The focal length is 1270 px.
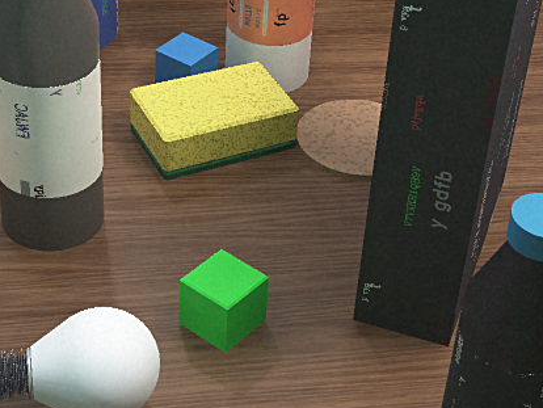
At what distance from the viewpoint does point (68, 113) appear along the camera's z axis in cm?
69.4

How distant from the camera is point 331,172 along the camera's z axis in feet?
2.699

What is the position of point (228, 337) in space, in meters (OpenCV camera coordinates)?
(-0.023, 0.072, 0.689)

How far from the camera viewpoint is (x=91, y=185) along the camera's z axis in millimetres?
738

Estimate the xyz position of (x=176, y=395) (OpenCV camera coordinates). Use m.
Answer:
(-0.049, 0.100, 0.671)

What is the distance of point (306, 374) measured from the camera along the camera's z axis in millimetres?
686

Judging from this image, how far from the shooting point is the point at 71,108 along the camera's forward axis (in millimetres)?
693

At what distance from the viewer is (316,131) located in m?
0.851

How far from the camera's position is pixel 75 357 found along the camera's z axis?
61.9 cm

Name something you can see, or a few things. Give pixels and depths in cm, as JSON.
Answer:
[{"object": "sponge", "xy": [213, 120], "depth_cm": 80.5}, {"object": "bottle", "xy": [510, 364], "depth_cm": 55.2}, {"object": "bulb", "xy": [80, 367], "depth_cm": 61.7}]

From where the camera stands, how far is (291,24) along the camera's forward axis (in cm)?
85.6
